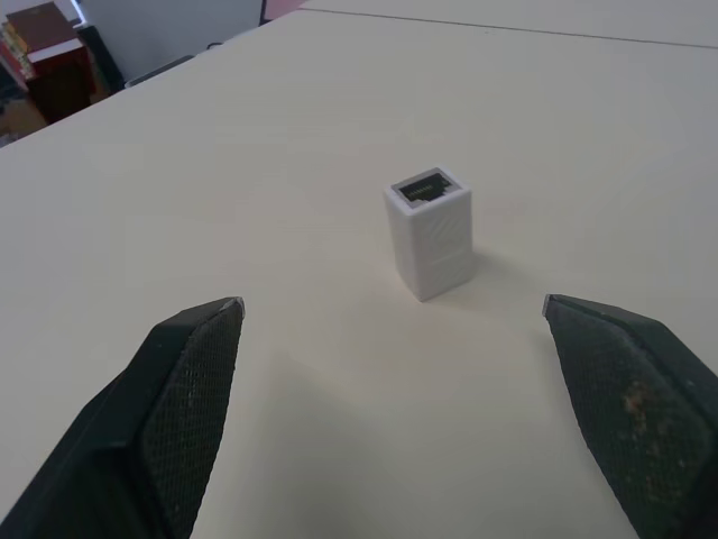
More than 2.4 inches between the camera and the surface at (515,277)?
Yep.
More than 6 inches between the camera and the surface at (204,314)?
Nope.
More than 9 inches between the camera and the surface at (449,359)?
Nope.
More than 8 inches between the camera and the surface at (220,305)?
Nope.
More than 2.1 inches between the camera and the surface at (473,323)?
Yep.
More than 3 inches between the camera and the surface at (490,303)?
Yep.
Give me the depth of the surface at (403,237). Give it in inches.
5.0 inches.
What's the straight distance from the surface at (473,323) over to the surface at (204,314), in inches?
3.0 inches.
